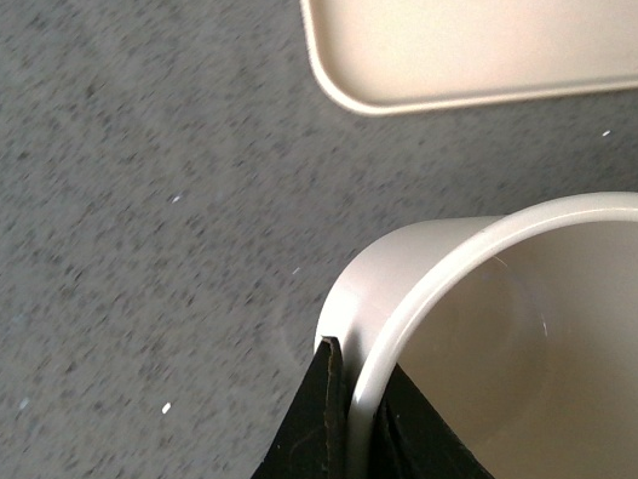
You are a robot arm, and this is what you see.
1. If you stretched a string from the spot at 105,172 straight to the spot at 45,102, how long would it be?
Approximately 4.5 cm
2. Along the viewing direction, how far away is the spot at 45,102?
Approximately 22.5 cm
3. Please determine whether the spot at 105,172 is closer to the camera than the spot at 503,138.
Yes
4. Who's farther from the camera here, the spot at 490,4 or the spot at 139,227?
The spot at 490,4
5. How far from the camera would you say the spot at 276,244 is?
Approximately 23.3 cm
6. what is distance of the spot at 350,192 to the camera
Approximately 24.3 cm
